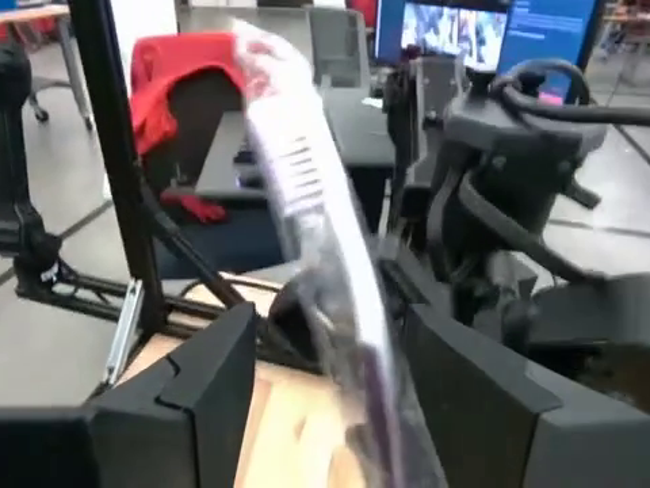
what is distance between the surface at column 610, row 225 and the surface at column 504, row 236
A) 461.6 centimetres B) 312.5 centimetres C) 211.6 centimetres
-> B
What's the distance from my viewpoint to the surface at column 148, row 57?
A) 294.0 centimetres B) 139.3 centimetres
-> B
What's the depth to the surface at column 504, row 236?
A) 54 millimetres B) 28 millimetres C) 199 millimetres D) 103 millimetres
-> C
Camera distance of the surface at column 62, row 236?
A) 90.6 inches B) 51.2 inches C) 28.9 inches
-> A
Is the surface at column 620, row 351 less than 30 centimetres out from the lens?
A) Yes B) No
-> A
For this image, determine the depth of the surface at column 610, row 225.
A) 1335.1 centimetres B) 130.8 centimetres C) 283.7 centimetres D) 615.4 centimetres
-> C
